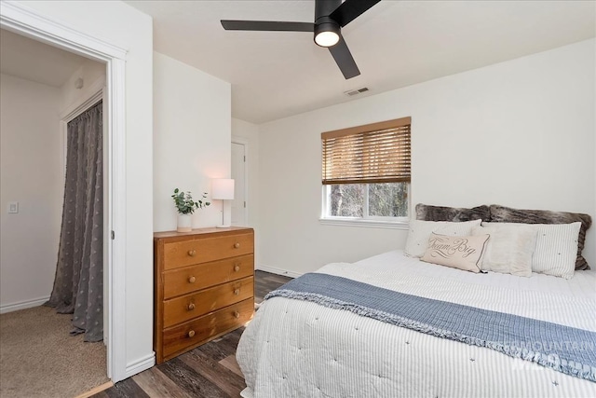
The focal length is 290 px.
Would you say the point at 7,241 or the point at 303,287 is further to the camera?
the point at 7,241

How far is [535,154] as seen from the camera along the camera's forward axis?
254 cm

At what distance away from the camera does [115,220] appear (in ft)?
6.14

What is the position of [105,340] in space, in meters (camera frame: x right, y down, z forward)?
(-1.50, 1.10, 2.23)

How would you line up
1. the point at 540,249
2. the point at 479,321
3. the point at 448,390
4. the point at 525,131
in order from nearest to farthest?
the point at 448,390
the point at 479,321
the point at 540,249
the point at 525,131

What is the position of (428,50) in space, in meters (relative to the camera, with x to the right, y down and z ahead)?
(1.13, -1.27, 2.46)

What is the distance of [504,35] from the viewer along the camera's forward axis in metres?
2.24

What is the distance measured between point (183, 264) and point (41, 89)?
2823mm

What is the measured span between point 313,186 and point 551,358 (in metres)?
3.35

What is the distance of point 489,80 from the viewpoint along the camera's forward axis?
2.75 m

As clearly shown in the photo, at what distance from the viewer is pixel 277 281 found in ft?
13.5

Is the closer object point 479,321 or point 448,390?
point 448,390

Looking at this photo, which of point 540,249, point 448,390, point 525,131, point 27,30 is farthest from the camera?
point 525,131

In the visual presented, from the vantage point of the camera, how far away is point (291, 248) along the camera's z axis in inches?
173

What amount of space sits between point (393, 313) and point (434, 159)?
7.61 ft

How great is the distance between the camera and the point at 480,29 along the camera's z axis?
2.14 meters

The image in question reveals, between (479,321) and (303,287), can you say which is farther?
(303,287)

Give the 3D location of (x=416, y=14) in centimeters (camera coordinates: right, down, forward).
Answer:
(82, -128, 198)

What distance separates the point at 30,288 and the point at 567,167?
5396mm

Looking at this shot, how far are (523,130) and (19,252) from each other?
521 centimetres

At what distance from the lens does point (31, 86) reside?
3.13m

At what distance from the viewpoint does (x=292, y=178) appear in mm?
4375

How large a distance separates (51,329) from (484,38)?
442 cm
